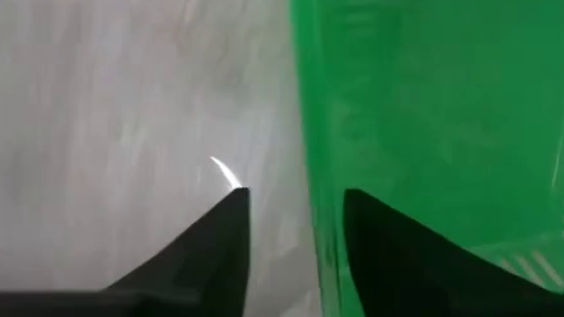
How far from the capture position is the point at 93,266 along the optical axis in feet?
0.555

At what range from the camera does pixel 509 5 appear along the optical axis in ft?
0.527

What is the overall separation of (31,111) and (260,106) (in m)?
0.081

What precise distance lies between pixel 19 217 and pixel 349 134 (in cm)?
13.2

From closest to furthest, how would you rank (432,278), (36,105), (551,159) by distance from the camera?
(432,278) < (36,105) < (551,159)

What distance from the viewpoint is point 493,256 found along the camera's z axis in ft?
0.651

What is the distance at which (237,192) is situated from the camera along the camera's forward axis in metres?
0.102

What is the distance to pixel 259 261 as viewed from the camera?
18.4 centimetres

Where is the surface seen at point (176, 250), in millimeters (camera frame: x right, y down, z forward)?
(-18, 16, 71)

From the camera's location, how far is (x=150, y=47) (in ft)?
0.451

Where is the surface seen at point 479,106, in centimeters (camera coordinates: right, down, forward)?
(8.2, -2.2, 17.5)

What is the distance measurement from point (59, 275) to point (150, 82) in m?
0.092

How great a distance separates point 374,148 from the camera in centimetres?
17.1

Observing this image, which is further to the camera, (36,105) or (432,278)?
(36,105)

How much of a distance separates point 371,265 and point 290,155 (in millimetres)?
82

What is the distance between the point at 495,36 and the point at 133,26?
0.139 metres

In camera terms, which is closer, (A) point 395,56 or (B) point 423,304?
(B) point 423,304

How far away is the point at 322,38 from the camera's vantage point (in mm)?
150

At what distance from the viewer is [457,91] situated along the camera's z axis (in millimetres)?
170

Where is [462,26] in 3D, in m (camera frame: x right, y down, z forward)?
(0.070, -0.052, 0.160)

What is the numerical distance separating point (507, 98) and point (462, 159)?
3.1cm

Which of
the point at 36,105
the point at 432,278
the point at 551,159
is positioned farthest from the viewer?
the point at 551,159

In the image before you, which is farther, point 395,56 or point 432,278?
point 395,56
